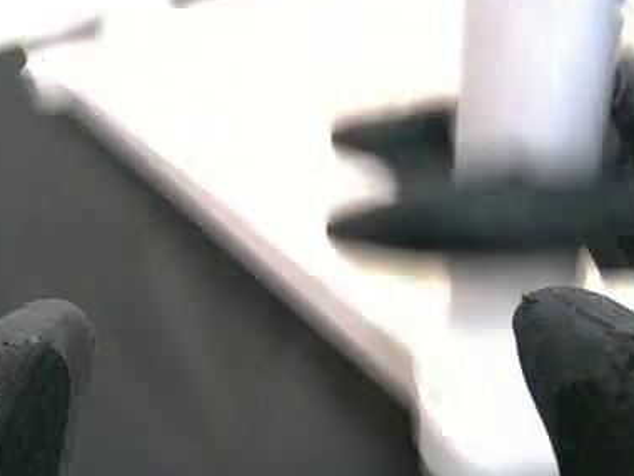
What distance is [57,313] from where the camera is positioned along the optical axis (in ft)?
0.294

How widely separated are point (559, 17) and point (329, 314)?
18.2 centimetres

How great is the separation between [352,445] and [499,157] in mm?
136

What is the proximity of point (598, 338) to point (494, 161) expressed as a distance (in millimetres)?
102

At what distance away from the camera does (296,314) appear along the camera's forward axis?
1.077ft

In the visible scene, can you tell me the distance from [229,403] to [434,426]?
9.1 centimetres

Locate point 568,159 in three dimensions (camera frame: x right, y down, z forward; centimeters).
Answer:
(6.1, -1.9, 17.3)

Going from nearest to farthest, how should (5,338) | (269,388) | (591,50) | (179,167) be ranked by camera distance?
(5,338) < (591,50) < (269,388) < (179,167)

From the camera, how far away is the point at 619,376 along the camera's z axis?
0.076 meters

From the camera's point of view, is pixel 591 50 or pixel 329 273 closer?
pixel 591 50

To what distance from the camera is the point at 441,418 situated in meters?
0.239

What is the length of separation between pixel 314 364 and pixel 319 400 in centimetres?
2.0

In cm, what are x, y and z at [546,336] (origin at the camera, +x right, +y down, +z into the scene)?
(3.1, 1.3, 9.4)

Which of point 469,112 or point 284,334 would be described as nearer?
point 469,112

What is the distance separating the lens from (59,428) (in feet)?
0.271

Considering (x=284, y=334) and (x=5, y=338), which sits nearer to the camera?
(x=5, y=338)

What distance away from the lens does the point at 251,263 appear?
0.358 meters

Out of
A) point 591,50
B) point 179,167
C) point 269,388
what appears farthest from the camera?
point 179,167

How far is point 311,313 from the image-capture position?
12.68 inches

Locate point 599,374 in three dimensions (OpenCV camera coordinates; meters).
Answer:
(0.032, 0.016, 0.080)

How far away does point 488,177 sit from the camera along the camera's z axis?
0.179 metres

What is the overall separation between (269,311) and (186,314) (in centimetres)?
4.2

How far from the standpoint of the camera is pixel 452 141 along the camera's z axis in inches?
8.32
